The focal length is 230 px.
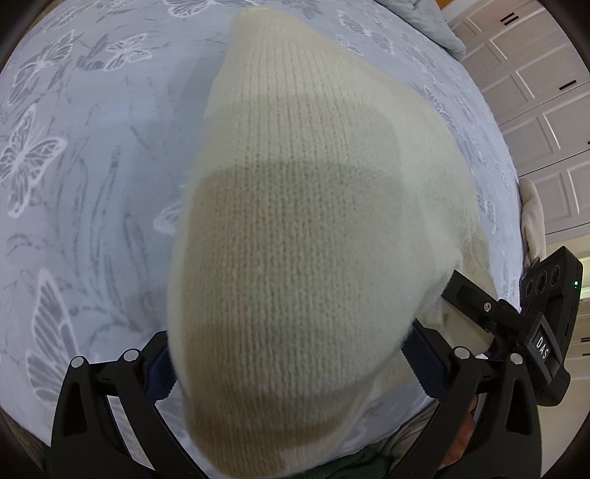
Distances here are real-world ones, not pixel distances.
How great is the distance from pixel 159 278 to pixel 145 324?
0.097 feet

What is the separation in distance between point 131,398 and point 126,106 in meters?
0.184

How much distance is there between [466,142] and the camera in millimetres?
317

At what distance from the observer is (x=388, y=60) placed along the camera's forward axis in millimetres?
267

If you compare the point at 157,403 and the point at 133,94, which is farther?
the point at 133,94

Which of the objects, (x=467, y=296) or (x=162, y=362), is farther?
(x=467, y=296)

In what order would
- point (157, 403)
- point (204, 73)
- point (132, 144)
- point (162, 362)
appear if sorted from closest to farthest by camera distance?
1. point (162, 362)
2. point (157, 403)
3. point (132, 144)
4. point (204, 73)

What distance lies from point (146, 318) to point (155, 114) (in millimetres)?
140

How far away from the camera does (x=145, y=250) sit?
0.112 metres

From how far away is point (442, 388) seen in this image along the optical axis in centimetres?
5.5

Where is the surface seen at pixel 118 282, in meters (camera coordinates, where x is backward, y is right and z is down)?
(-0.102, -0.103, 0.025)

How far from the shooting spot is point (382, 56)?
0.863 ft

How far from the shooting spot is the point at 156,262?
0.373 feet

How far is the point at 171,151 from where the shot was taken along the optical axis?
0.415 feet

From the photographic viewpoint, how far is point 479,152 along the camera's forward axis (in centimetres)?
34.5

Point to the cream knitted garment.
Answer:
(313,221)

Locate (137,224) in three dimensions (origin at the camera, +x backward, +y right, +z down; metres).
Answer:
(-0.112, -0.094, -0.009)

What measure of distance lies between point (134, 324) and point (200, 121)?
0.463 feet
